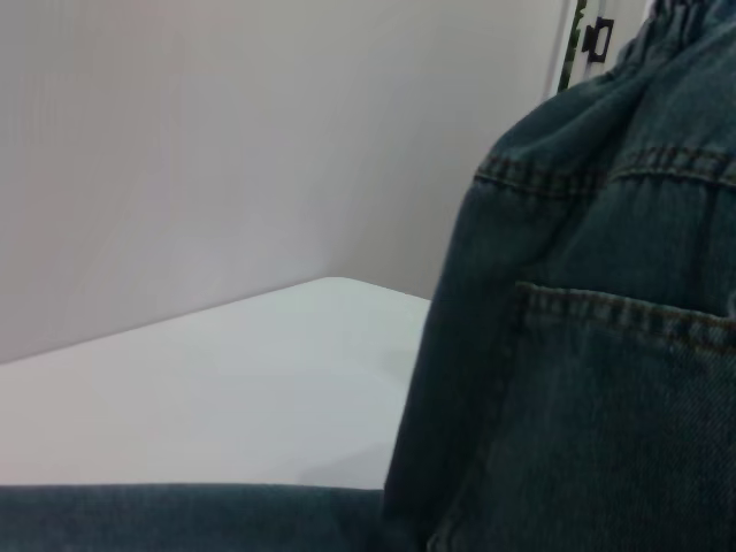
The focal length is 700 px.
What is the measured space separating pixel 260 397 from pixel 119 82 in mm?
212

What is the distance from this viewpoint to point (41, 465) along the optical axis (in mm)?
320

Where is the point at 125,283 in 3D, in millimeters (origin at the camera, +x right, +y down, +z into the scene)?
(-160, 4, 483)

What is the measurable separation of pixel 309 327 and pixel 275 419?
163mm

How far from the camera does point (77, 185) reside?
429mm

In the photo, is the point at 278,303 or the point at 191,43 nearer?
the point at 191,43

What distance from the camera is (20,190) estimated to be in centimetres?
39.8

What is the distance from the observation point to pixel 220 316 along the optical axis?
546 millimetres

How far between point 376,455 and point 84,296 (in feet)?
0.725

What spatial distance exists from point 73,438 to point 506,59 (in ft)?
2.579

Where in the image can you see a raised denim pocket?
[598,403]

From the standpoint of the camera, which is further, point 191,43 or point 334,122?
point 334,122

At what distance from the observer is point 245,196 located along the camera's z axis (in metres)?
0.566

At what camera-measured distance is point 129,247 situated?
1.567 feet

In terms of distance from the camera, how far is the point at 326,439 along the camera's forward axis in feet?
1.242

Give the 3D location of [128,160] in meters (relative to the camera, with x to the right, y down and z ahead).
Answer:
(-0.150, -0.076, 0.457)

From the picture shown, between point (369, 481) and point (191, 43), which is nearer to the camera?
point (369, 481)

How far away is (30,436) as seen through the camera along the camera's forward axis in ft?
1.123
